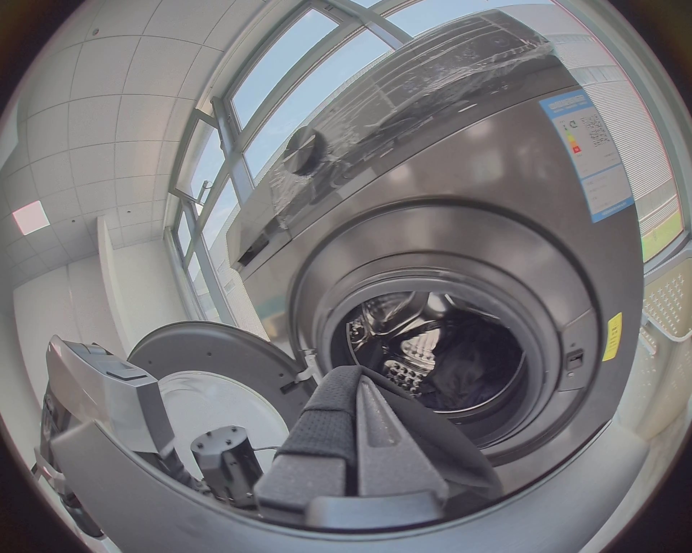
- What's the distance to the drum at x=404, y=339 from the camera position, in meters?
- Around 0.541m.
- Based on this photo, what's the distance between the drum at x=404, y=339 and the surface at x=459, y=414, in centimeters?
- Best guess: 28.7cm.
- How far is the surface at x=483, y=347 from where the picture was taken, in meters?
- Its depth is about 0.297m.
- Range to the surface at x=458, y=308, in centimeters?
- Depth: 43.4cm.
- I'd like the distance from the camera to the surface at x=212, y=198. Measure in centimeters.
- Depth: 177.5cm.
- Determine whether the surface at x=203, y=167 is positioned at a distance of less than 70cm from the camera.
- No
